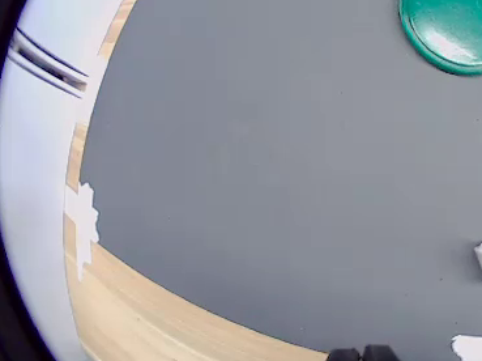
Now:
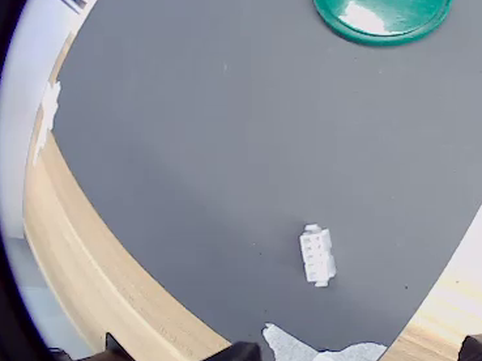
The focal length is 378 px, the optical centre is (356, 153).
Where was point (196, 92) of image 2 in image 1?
[319, 156]
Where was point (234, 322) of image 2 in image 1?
[423, 350]
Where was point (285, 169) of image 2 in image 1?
[441, 203]
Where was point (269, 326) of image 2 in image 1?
[456, 338]
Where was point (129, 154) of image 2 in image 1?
[250, 243]
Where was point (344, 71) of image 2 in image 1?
[461, 103]
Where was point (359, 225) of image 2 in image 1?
out of view
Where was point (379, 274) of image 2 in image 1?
out of view
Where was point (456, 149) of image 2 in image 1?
out of view
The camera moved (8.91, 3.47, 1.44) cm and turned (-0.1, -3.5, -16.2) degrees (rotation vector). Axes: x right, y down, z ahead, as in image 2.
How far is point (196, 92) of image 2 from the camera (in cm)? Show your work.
Same point in image 1: (319, 156)
Lens distortion: too large to triangulate
Estimated depth ≈ 20.4 cm
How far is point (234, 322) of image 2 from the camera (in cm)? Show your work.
Same point in image 1: (423, 350)
Lens distortion: too large to triangulate
Estimated depth ≈ 18.3 cm
